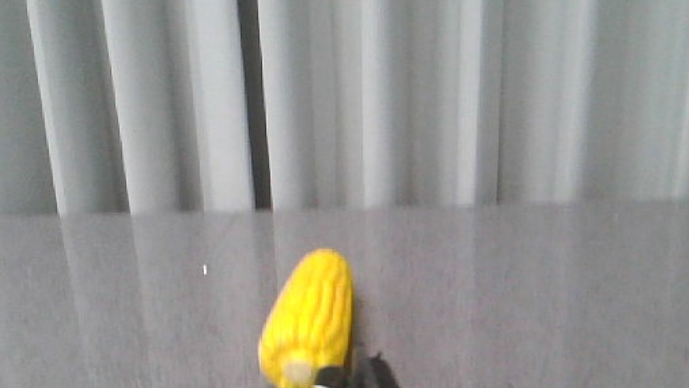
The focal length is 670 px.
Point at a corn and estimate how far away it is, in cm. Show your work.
Pixel: (307, 330)
Edge pixels: (274, 306), (349, 343)
Span in the image = sqrt((349 - 274)**2 + (343 - 306)**2) = 84 px
True span ~ 5.2 cm
Depth = focal length * true span / span in the image = 670 * 5.2 / 84 = 41.5 cm
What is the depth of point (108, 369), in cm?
42.9
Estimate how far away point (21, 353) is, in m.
0.455
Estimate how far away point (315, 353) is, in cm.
37.4
